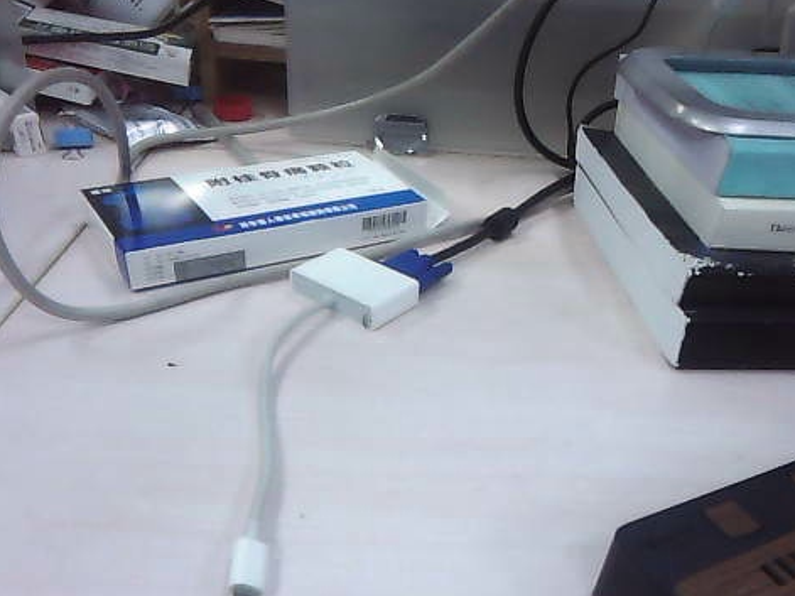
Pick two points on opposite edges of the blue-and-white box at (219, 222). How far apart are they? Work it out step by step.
Actual size ≈ 19.8 cm
Opposite edges: (105, 241), (423, 190)
Size in pixels = sqrt((423 - 105)^2 + (241 - 190)^2) = 322 px
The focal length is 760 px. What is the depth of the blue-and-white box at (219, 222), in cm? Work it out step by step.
Distance = focal length * actual size / size in pixels = 760 * 19.8 / 322 = 46.7 cm
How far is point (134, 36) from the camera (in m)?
0.620
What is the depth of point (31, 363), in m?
0.354
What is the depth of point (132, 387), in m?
0.345
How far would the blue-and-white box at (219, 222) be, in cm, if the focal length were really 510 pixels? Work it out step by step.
Distance = focal length * actual size / size in pixels = 510 * 19.8 / 322 = 31.4 cm
